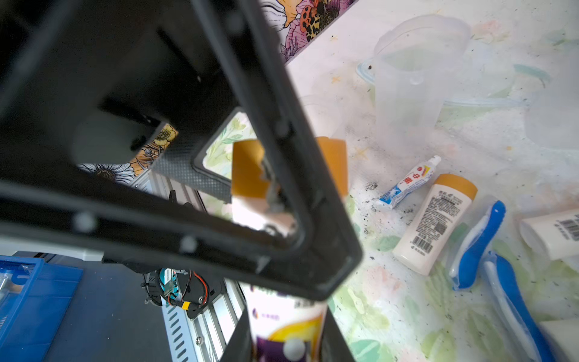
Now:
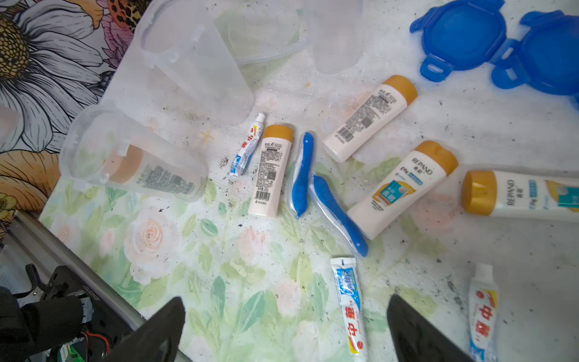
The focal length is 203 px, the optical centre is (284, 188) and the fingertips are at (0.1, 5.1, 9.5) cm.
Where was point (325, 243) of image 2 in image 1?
[484, 338]
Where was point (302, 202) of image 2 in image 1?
[469, 276]
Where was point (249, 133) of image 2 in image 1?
[414, 171]
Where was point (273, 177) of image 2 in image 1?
[442, 231]
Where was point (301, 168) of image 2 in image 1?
[479, 237]
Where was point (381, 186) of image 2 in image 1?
out of view
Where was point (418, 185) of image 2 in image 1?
out of view
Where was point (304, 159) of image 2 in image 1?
[487, 229]
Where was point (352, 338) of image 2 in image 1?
out of view
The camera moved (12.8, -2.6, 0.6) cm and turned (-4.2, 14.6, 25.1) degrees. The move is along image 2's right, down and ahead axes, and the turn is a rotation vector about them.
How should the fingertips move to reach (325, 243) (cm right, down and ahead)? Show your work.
Same point in image 1: (484, 338)
Lens distortion: small
Corrected for the turn = (484, 338) rotated by (4.2, -14.6, -25.1) degrees = (427, 224)
Disparity in x = 427 - 325 = 102 px
Pixels from centre = 427 - 284 = 143 px
Depth = (focal length * move right - pixels from centre * move ahead) / disparity = (203 * 12.8 - 143 * 0.6) / 102 = (2598.4 - 85.8) / 102 = 2512.6 / 102 = 24.6 cm
Right of the camera ≈ 5.0 cm
Down from the camera ≈ 6.1 cm
From the fingertips = (right, down, depth) - fingertips = (5.0, 6.1, 24.6) - (0.1, 5.1, 9.5) = (4.9, 1.0, 15.1) cm
Is that point where the fingertips would close? no
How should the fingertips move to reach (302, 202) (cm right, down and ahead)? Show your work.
Same point in image 1: (469, 276)
Lens distortion: small
Corrected for the turn = (469, 276) rotated by (4.2, -14.6, -25.1) degrees = (402, 186)
Disparity in x = 402 - 302 = 100 px
Pixels from centre = 402 - 284 = 118 px
Depth = (focal length * move right - pixels from centre * move ahead) / disparity = (203 * 12.8 - 118 * 0.6) / 100 = (2598.4 - 70.8) / 100 = 2527.6 / 100 = 25.3 cm
Right of the camera ≈ 2.3 cm
Down from the camera ≈ 1.6 cm
From the fingertips = (right, down, depth) - fingertips = (2.3, 1.6, 25.3) - (0.1, 5.1, 9.5) = (2.2, -3.5, 15.8) cm
Is that point where the fingertips would close? no
